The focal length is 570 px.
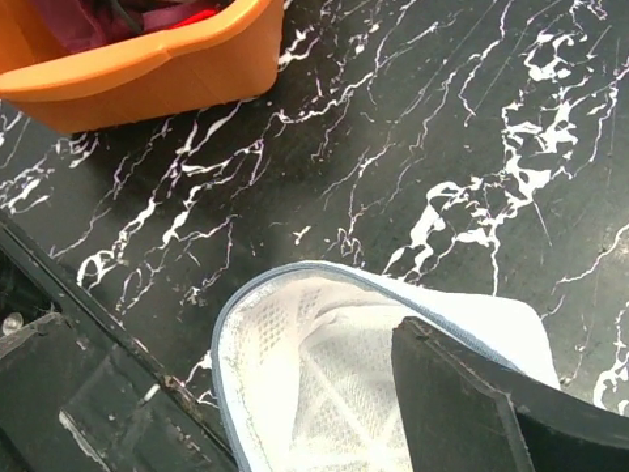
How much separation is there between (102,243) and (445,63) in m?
0.296

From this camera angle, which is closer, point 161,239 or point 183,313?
point 183,313

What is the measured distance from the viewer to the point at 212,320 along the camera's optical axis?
0.386m

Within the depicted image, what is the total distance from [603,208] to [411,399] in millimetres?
267

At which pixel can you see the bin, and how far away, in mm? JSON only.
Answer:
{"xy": [135, 54], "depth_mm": 364}

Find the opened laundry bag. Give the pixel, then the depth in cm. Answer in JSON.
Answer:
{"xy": [318, 399], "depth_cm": 32.0}

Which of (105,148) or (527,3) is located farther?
(105,148)

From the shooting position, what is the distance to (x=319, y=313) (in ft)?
1.011

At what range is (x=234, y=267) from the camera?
401 mm

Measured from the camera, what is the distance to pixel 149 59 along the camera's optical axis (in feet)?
1.193

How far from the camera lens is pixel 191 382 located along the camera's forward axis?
370mm

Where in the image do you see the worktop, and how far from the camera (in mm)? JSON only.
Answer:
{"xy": [514, 139], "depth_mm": 384}

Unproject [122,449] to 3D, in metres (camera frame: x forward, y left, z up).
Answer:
(0.364, 0.130, -0.144)

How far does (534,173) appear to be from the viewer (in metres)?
0.370

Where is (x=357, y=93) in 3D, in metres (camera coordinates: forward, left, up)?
(0.438, -0.031, 0.107)

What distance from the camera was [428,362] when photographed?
0.393 ft

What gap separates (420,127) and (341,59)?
0.096 meters

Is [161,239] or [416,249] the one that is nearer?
[416,249]

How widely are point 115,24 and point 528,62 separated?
31.8 centimetres

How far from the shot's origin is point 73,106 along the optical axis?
43.9 centimetres
